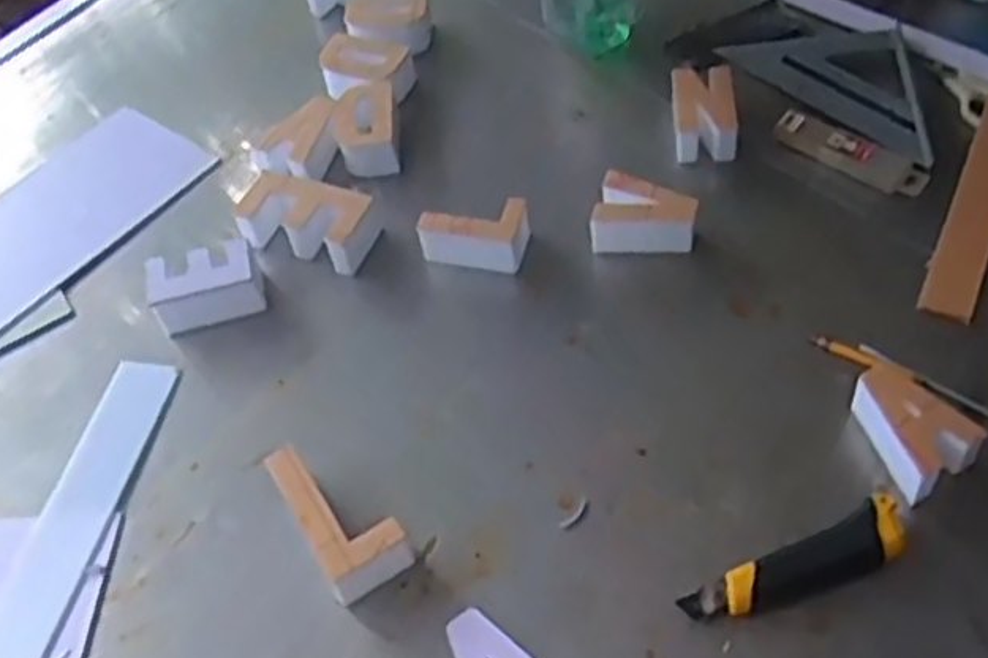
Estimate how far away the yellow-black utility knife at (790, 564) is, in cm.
67.5
